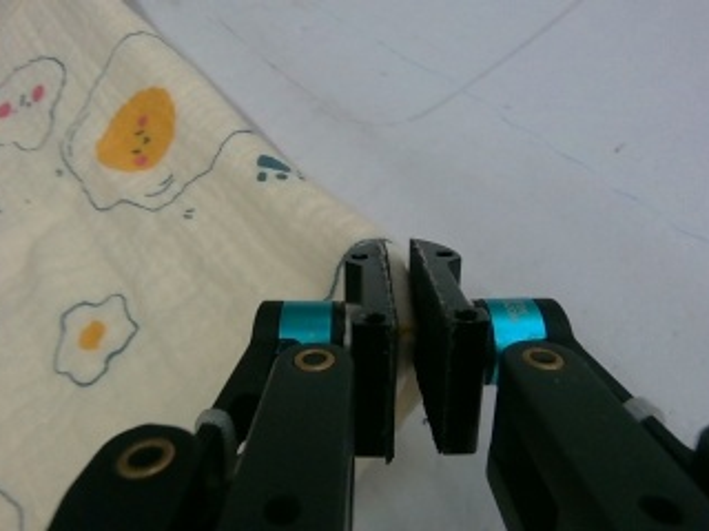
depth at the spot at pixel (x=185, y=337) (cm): 14
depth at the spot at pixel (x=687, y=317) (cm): 12
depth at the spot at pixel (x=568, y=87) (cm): 16
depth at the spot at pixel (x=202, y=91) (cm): 18
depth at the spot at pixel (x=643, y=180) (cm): 14
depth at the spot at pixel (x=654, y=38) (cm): 17
